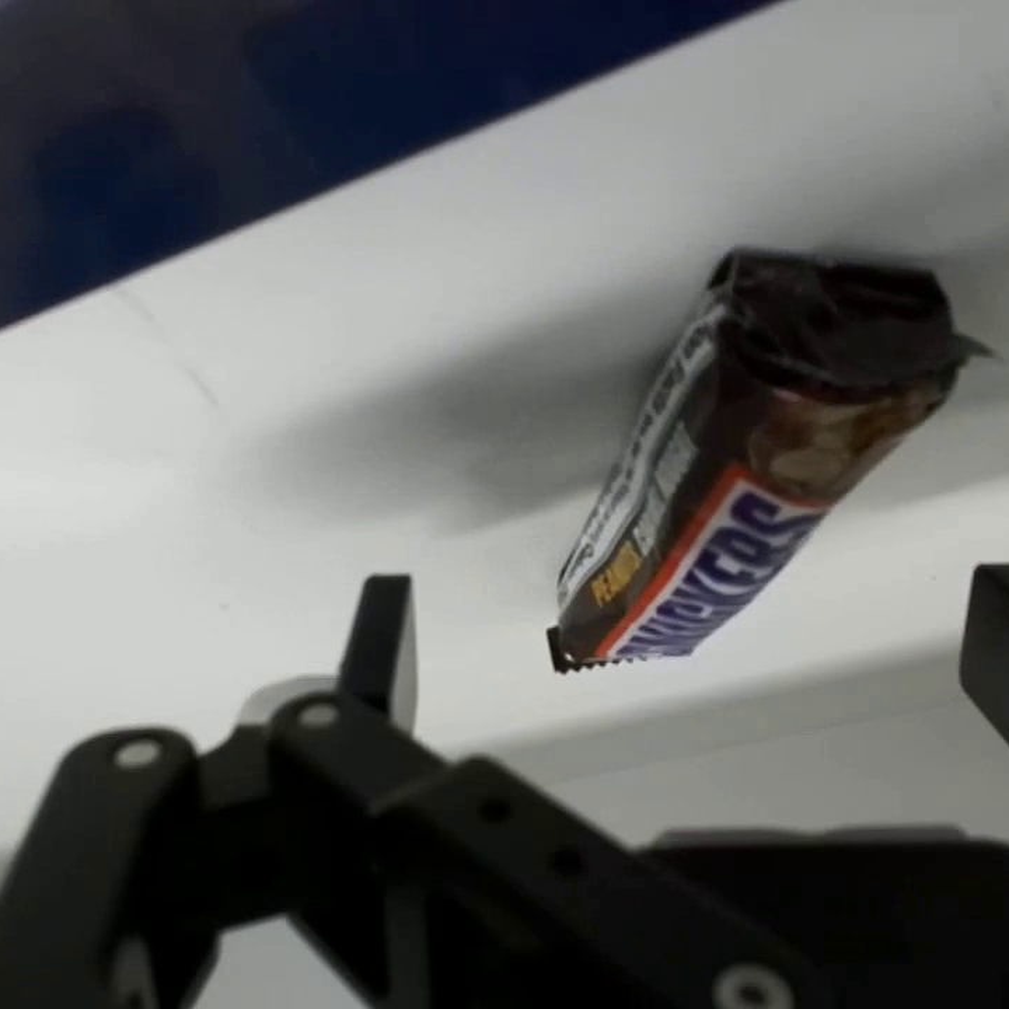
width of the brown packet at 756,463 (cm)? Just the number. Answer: 3.3
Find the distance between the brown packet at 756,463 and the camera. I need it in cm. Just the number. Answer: 13.6
